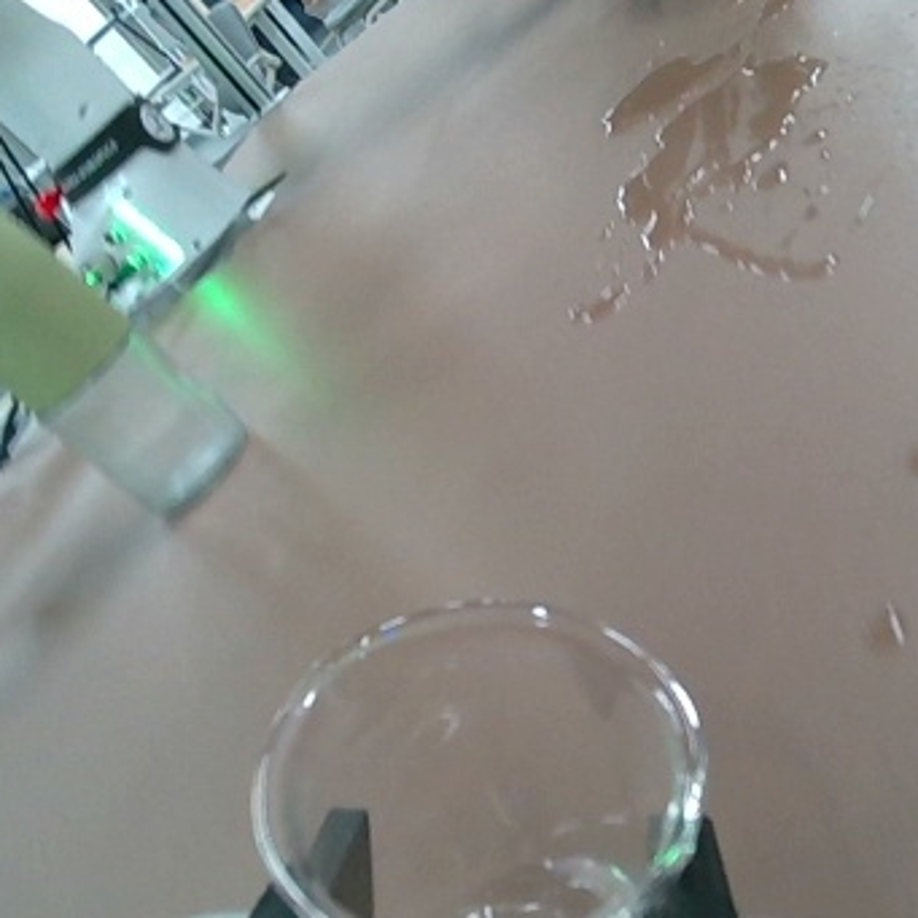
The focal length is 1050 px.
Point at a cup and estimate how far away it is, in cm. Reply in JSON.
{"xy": [515, 749], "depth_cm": 16.7}
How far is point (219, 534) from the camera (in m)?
0.514
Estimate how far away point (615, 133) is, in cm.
55.3
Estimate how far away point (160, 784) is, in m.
0.376
